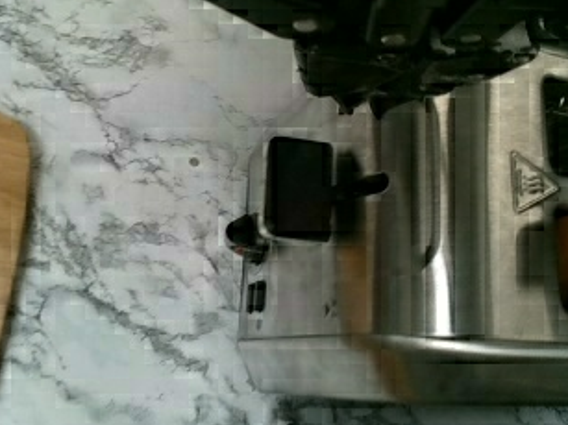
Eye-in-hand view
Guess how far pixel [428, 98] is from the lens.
~20.2 cm
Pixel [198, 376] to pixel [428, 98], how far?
~21.3 cm
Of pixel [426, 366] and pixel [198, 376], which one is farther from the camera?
Pixel [198, 376]
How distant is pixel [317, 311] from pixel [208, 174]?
~16.2 cm
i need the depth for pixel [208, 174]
~36.2 cm
